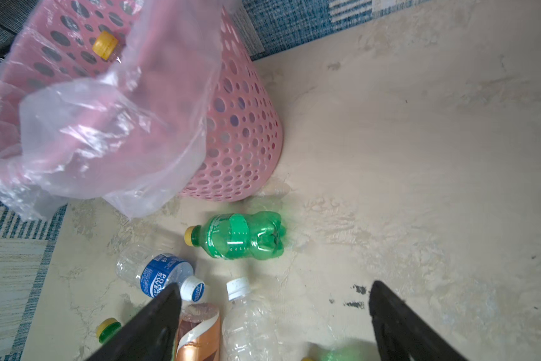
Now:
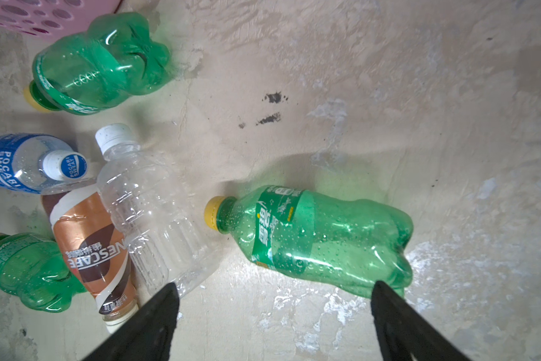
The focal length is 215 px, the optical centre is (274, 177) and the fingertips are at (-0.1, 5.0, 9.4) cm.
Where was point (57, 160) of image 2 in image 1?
[192, 288]
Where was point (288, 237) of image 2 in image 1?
out of view
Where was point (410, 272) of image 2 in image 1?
out of view
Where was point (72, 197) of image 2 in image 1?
[201, 327]
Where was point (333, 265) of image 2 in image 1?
out of view
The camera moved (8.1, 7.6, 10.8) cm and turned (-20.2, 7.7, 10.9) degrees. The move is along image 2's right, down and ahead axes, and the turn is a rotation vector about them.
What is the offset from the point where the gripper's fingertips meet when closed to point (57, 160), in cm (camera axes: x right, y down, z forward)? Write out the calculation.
Same point in image 1: (192, 288)
Lens distortion: small
Without the rotation = (192, 288) rotated by (20.2, -7.7, -10.9) degrees = (184, 222)
Disparity in x = 184 − 57 = 127 px
Pixels from centre = 184 − 274 = -90 px
Depth = (focal length × move right − pixels from centre × move ahead) / disparity = (215 × 8.1 − (-90) × 10.8) / 127 = (1741.5 − (-972)) / 127 = 2713.5 / 127 = 21.4 cm
Right of the camera = (x − centre x) × depth / focal length = (57 − 274) × 21.4 / 215 = -21.6 cm
Down from the camera = (y − centre y) × depth / focal length = (160 − 177) × 21.4 / 215 = -1.7 cm
Offset = (right, down, depth) − fingertips = (-21.6, -1.7, 21.4) − (-0.1, 5.0, 9.4) = (-21.5, -6.7, 12.0) cm
Between the fingers? no
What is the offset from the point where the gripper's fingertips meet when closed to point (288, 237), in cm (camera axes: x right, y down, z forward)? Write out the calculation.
Same point in image 1: out of view, so can't triangulate
Depth by eye ≈ 14.1 cm
Right of the camera ≈ 0.9 cm
Down from the camera ≈ 3.7 cm
Offset = (right, down, depth) − fingertips = (0.9, 3.7, 14.1) − (-0.1, 5.0, 9.4) = (1.0, -1.3, 4.7) cm
Between the fingers? no
